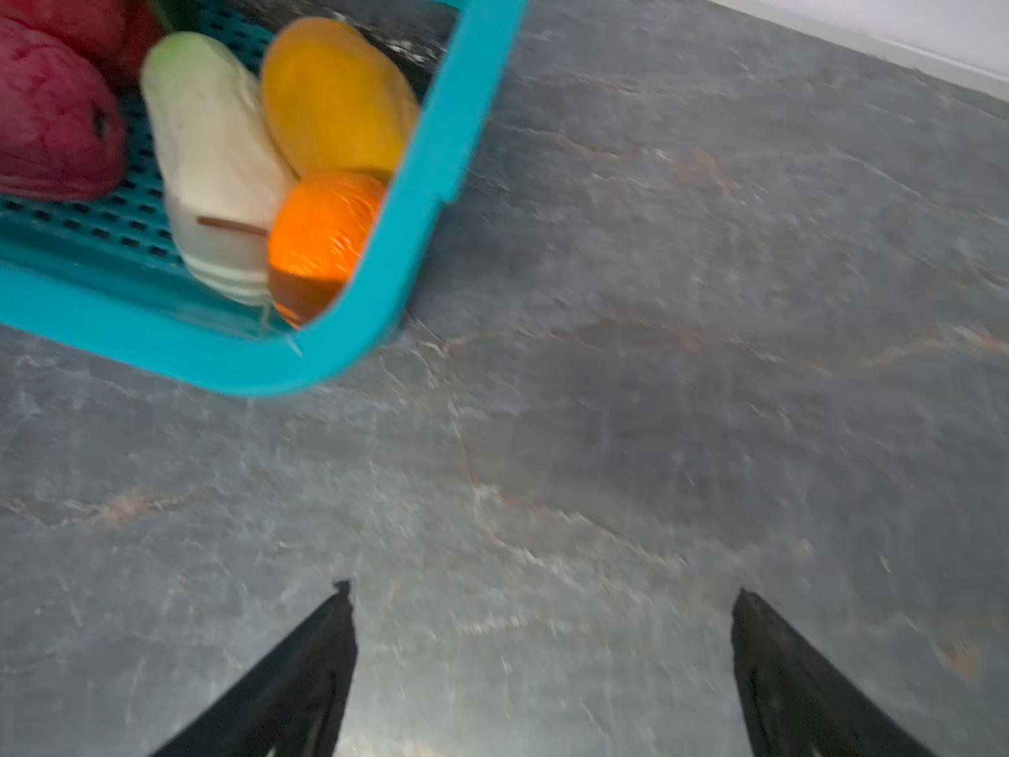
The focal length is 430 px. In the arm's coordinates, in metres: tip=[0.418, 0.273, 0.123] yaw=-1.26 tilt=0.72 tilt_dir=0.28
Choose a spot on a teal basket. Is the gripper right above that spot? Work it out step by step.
Teal basket: at (75, 301)
Going straight down, the gripper lands at: (531, 553)
Gap right in the image ~ -0.111 m
Gap up in the image ~ 0.067 m
Image right, in the arm's axes = (cos(yaw), sin(yaw)) = (cos(-1.26), sin(-1.26)) = (0.306, -0.952)
Image up, in the arm's axes = (-sin(yaw), cos(yaw)) = (0.952, 0.306)
Move = gap right * image right + gap up * image up = -0.111 * (0.306, -0.952) + 0.067 * (0.952, 0.306) = (0.030, 0.126) m
Target = tip + move = (0.418, 0.273) + (0.030, 0.126) = (0.448, 0.399) m
Length of the move = sqrt(0.030**2 + 0.126**2) = 0.130 m
Lined up (within 0.02 m)? 0.130 >= 0.02, so no
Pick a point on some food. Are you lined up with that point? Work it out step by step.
Food: at (54, 119)
Going straight down, the gripper lands at: (531, 553)
Gap right in the image ~ -0.200 m
Gap up in the image ~ 0.166 m
Image right, in the arm's axes = (cos(yaw), sin(yaw)) = (cos(-1.26), sin(-1.26)) = (0.306, -0.952)
Image up, in the arm's axes = (-sin(yaw), cos(yaw)) = (0.952, 0.306)
Move = gap right * image right + gap up * image up = -0.200 * (0.306, -0.952) + 0.166 * (0.952, 0.306) = (0.097, 0.241) m
Target = tip + move = (0.418, 0.273) + (0.097, 0.241) = (0.515, 0.514) m
Length of the move = sqrt(0.097**2 + 0.241**2) = 0.260 m
Lined up (within 0.02 m)? 0.260 >= 0.02, so no
